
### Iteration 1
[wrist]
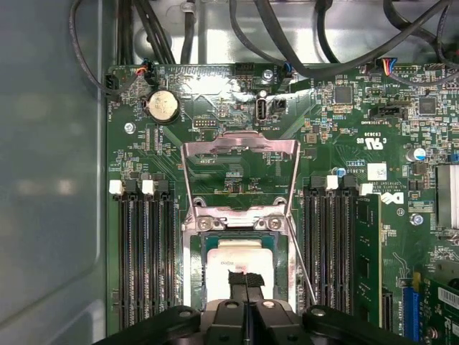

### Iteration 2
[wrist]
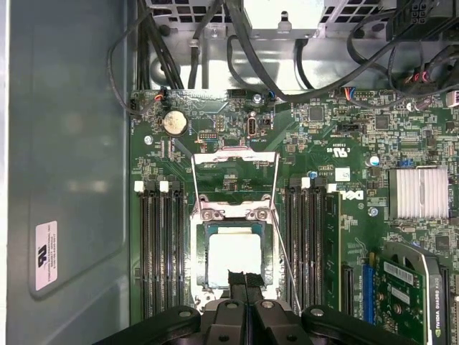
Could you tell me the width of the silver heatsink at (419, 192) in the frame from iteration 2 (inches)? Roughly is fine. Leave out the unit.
2
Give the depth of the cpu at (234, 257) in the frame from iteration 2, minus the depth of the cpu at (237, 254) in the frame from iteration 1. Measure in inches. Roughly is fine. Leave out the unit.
2
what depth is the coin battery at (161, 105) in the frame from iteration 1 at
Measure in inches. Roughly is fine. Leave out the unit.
7
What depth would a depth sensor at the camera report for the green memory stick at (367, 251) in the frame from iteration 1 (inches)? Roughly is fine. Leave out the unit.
7
